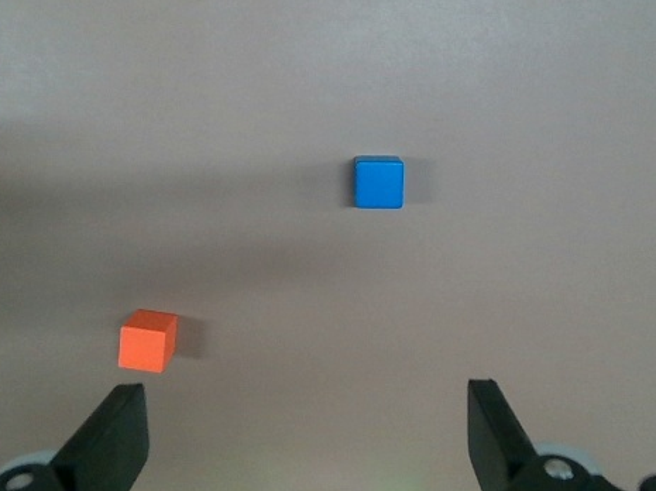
Q: How much distance separates the camera from the blue block? Answer in a sentence.
A: The blue block lies at roughly 56.4 centimeters from the camera.
Q: How big is the sideways gap from the hand to the blue block, and which way? Answer in a sentence.
A: To be in line with the blue block, the fingertips should slide 5.1 centimeters to the right.
